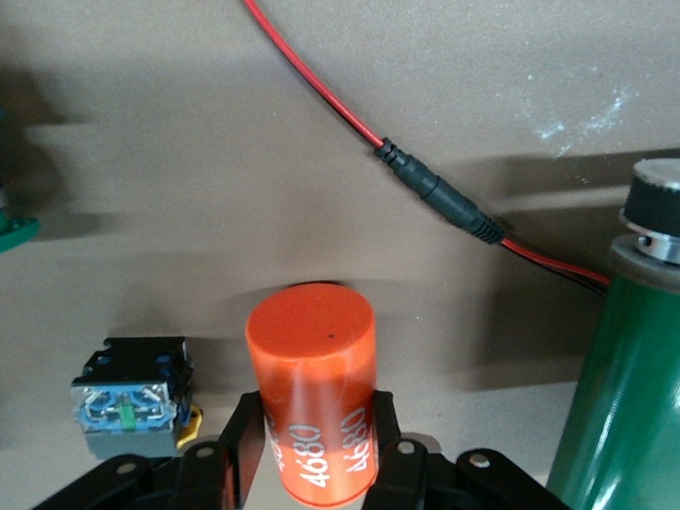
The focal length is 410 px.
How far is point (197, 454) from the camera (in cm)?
11.4
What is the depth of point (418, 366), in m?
0.194
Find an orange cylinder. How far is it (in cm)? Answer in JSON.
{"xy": [310, 334], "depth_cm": 13.9}
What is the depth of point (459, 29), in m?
0.130
